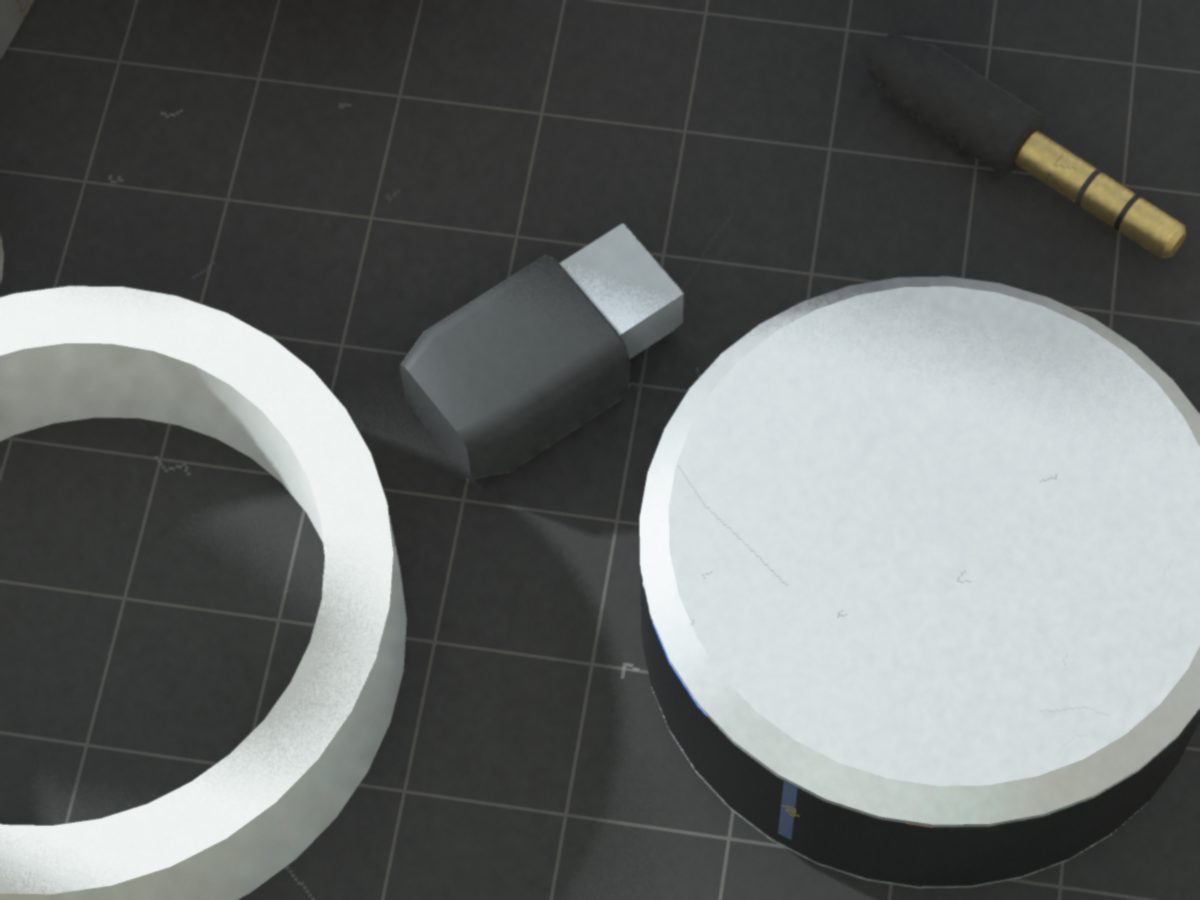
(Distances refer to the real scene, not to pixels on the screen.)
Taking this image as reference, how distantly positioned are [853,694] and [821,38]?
0.449 feet

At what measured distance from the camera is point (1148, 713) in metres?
0.377

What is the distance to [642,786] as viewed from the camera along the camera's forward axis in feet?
1.348

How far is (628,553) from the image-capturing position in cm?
42.8

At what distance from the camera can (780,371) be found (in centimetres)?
40.2

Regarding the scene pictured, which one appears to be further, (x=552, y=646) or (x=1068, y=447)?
(x=552, y=646)

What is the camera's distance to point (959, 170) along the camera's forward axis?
45.8 cm

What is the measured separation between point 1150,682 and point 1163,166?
112 mm

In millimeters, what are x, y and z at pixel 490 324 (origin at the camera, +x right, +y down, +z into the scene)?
(-17, -19, 427)

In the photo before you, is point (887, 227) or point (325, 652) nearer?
point (325, 652)

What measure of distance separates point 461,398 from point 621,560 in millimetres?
35

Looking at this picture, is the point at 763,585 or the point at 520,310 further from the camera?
the point at 520,310

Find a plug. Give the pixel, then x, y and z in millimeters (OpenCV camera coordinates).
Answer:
(539, 353), at (-9, -15, 424)

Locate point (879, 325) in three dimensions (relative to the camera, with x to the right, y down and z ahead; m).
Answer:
(0.040, -0.018, 0.405)

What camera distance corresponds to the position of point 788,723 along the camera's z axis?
1.239 ft

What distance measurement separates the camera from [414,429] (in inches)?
17.26

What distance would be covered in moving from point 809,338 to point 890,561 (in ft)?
0.121

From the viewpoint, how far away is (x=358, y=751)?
404 mm
